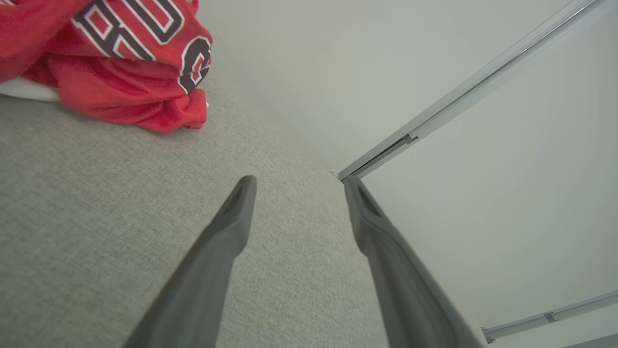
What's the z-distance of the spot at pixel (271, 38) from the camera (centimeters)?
Around 62.1 cm.
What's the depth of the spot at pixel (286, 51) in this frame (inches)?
Its depth is about 24.9 in.
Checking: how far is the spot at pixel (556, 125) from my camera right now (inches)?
It's 24.2 in away.
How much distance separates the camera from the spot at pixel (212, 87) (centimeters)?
It's about 33.4 cm away.
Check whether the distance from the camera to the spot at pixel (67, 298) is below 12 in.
yes
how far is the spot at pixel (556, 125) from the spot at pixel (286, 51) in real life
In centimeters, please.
Looks like 75.8 cm.
